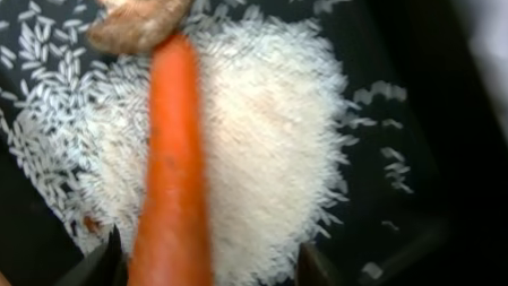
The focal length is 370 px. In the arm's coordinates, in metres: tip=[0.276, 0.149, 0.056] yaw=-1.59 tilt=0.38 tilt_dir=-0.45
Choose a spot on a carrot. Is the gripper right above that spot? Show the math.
Carrot: pixel (171, 187)
Spot straight below the gripper: (183, 190)
Error right in the image ≈ -0.007 m
Error up in the image ≈ 0.011 m
Image right, in the arm's axes = (cos(yaw), sin(yaw)) = (cos(-1.59), sin(-1.59)) = (-0.019, -1.000)
Image up, in the arm's axes = (-sin(yaw), cos(yaw)) = (1.000, -0.019)
Move = error right · image right + error up · image up = -0.007 · (-0.019, -1.000) + 0.011 · (1.000, -0.019) = (0.011, 0.007) m
Target = tip + move = (0.276, 0.149) + (0.011, 0.007) = (0.287, 0.156) m
Length of the move = √(0.011² + 0.007²) = 0.013 m
Lined up (within 0.02 m)? 0.013 < 0.02, so yes
